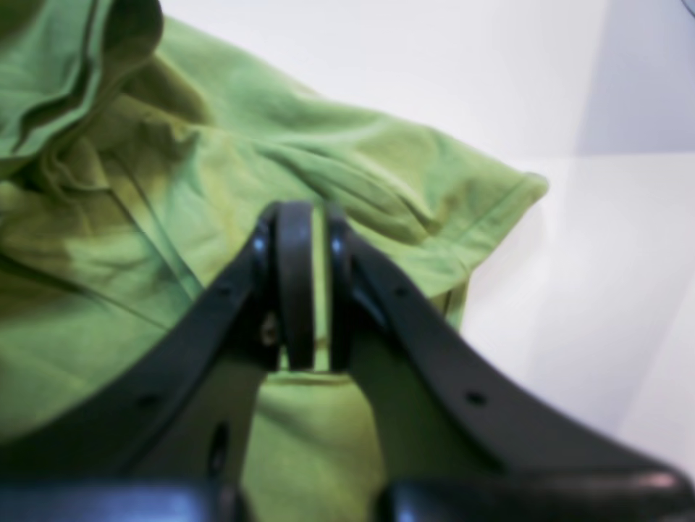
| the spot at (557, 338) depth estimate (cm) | 25 |
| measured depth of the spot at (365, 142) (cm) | 20 |
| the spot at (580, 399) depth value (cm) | 24 |
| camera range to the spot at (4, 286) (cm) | 15 |
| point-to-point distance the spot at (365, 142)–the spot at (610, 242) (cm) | 18 |
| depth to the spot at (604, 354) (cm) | 26 |
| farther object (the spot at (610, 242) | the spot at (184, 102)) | spot at (610, 242) |
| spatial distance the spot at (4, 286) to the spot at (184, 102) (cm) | 11 |
